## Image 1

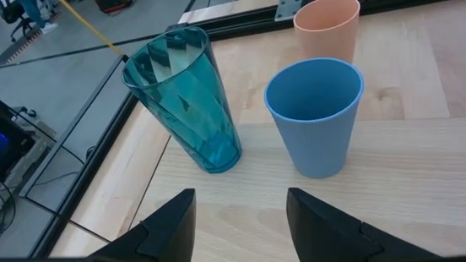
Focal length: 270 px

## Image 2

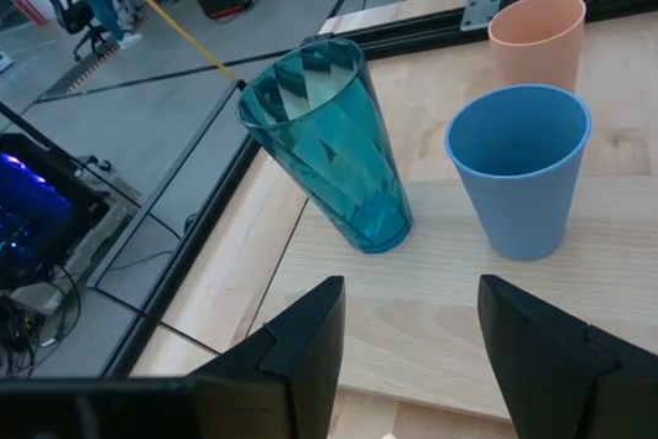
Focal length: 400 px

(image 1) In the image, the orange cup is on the right.
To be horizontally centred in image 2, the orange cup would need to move left.
